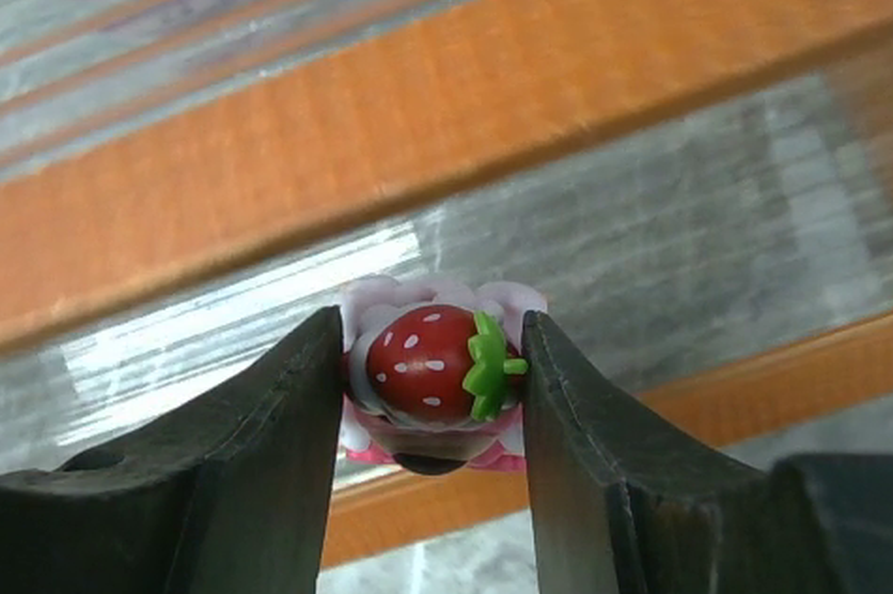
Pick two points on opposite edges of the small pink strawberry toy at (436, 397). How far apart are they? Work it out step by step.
Real span ≈ 3.9 cm
Endpoints: (430, 474), (446, 279)
Span in pixels = √((446 − 430)² + (474 − 279)²) = 196 px
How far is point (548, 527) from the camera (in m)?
0.093
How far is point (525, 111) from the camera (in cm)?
8.3
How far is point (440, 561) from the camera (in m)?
0.220
